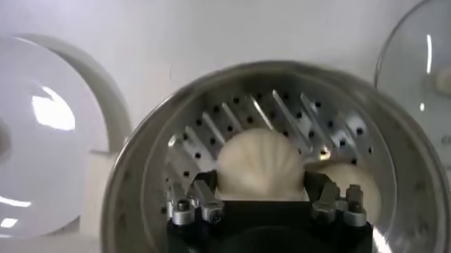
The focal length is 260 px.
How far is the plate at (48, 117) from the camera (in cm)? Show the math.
Physical size ≈ 28.6 cm
Opposite edges: (50, 51), (50, 232)
Apparent size = 232 − 51 = 181 px
Distance from the camera = focal length × physical size / apparent size = 260 × 28.6 / 181 = 41.1 cm
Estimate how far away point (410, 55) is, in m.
0.41
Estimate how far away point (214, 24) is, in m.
0.40
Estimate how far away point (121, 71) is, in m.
0.41
